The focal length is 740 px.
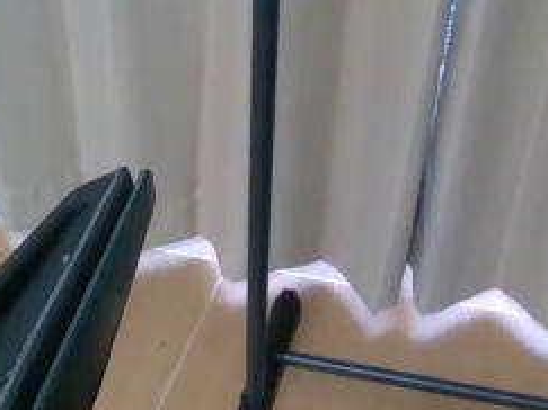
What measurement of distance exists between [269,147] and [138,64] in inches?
13.01

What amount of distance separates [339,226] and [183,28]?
0.343 meters

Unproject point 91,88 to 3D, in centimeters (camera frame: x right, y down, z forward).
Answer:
(-24.2, -15.7, 103.3)

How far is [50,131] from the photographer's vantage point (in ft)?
3.617

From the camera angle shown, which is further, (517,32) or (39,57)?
(39,57)

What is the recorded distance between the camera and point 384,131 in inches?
35.70

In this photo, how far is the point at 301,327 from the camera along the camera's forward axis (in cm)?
106.2

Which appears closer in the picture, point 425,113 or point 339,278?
point 425,113

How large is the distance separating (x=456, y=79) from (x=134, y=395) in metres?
0.562

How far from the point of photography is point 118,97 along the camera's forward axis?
0.996 meters

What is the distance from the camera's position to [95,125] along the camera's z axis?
3.499ft

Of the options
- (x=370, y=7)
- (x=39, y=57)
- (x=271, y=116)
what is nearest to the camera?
(x=271, y=116)

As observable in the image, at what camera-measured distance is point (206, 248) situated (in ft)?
3.748

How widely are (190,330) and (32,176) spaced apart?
0.335 metres

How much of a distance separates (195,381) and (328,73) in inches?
17.07

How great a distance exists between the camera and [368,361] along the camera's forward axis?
100.7 cm

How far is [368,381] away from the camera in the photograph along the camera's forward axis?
97.3cm

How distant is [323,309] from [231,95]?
35.0cm

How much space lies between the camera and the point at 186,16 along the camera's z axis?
3.001 ft

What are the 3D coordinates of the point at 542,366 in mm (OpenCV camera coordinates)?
(374, 224, 995)

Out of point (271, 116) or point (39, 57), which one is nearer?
point (271, 116)

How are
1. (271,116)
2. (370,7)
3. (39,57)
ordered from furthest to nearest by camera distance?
1. (39,57)
2. (370,7)
3. (271,116)

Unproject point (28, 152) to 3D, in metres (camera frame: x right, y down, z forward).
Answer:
(-0.350, -0.077, 1.117)
